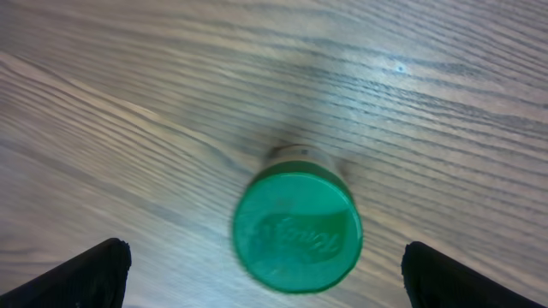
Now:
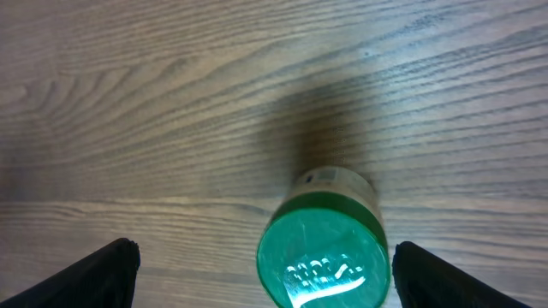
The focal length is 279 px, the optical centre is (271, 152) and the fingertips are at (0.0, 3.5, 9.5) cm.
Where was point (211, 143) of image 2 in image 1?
[212, 72]
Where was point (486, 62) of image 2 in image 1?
[481, 127]
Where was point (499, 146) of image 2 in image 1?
[454, 197]
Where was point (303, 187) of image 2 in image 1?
[301, 156]
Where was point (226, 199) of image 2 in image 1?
[199, 135]
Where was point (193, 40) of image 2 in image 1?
out of view
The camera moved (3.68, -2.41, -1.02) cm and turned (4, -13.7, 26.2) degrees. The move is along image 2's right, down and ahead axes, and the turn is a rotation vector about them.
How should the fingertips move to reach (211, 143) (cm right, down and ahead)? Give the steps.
Same point in image 1: (212, 72)
Lens distortion: small
With the camera's turn undone = (212, 72) rotated by (-4, 13.7, -26.2) degrees = (254, 112)
Shift in x = 254 − 211 = 43 px
Pixels from centre = 254 − 271 = -17 px
Depth = (focal length × move right − pixels from centre × move ahead) ÷ shift = (279 × 3.68 − (-17) × (-1.02)) ÷ 43 = (1026.72 − 17.34) ÷ 43 = 1009.38 ÷ 43 = 23.5 cm
Right of the camera = (x − centre x) × depth ÷ focal length = (211 − 271) × 23.5 ÷ 279 = -5.1 cm
Down from the camera = (y − centre y) × depth ÷ focal length = (143 − 152) × 23.5 ÷ 279 = -0.8 cm
Offset = (right, down, depth) − fingertips = (-5.1, -0.8, 23.5) − (0.0, 3.5, 9.5) = (-5.1, -4.3, 14.0) cm
Between the fingers? no
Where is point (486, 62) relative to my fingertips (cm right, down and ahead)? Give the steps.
Same point in image 1: (481, 127)
Lens distortion: small
With the camera's turn undone = (481, 127) rotated by (-4, 13.7, -26.2) degrees = (564, 15)
Shift in x = 564 − 486 = 78 px
Pixels from centre = 564 − 271 = 293 px
Depth = (focal length × move right − pixels from centre × move ahead) ÷ shift = (279 × 3.68 − 293 × (-1.02)) ÷ 78 = (1026.72 − (-298.86)) ÷ 78 = 1325.58 ÷ 78 = 17.0 cm
Right of the camera ≈ 13.3 cm
Down from the camera ≈ -5.6 cm
Offset = (right, down, depth) − fingertips = (13.3, -5.6, 17.0) − (0.0, 3.5, 9.5) = (13.3, -9.1, 7.5) cm
Between the fingers? no
